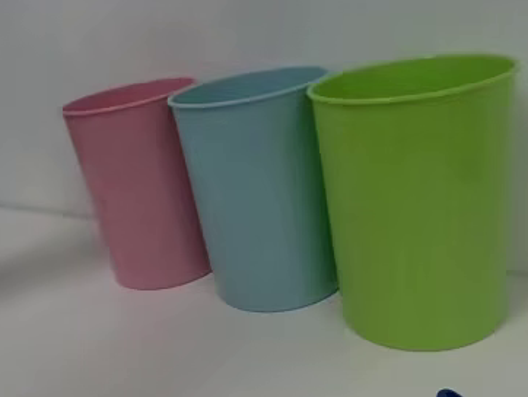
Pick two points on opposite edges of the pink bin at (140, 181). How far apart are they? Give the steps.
Real size ≈ 25.5 cm
Edge pixels: (127, 84), (144, 289)
Size in the image = √((144 − 127)² + (289 − 84)²) = 206 px
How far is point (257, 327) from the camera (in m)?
0.576
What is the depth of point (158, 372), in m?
0.538
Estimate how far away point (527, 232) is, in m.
0.534
